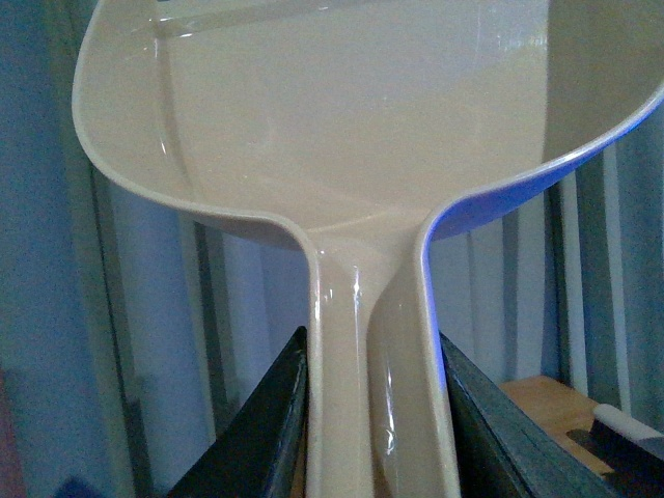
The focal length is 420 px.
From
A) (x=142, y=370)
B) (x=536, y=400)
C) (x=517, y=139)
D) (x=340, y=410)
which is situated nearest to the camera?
(x=340, y=410)

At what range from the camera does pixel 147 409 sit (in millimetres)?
615

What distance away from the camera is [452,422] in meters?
0.078

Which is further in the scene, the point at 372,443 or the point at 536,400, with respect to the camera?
the point at 536,400

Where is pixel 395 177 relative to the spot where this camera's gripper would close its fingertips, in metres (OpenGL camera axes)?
(0.018, 0.054, -0.072)

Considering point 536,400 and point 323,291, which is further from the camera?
point 536,400

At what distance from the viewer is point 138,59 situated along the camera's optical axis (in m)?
0.200

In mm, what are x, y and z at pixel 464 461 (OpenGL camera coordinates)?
(24, -38, -75)

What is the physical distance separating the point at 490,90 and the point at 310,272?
0.138 m

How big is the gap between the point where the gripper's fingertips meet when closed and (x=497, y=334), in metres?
0.775

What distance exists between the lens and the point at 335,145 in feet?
0.607

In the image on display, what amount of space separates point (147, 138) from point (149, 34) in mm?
65

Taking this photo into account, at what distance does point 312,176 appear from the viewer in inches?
7.19

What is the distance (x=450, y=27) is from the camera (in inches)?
7.40

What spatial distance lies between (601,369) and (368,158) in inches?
32.78

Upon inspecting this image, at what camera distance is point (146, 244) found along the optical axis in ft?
1.941

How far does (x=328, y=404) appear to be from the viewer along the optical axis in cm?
8.1

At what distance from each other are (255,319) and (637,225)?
0.669m

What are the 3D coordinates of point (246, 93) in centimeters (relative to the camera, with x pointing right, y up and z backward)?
(-4.1, 7.8, -20.1)

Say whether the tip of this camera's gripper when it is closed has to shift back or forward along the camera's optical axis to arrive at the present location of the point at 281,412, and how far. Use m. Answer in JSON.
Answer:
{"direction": "back", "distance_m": 0.031}

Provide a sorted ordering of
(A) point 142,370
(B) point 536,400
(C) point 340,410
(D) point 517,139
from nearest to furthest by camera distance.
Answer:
(C) point 340,410 → (D) point 517,139 → (A) point 142,370 → (B) point 536,400

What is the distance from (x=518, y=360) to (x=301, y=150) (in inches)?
30.86

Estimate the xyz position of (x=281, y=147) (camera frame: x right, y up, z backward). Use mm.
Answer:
(-23, 49, -190)

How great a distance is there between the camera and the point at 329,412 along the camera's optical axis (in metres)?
0.080

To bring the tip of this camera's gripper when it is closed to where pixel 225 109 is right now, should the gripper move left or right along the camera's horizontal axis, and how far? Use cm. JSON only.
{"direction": "left", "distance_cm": 6.0}
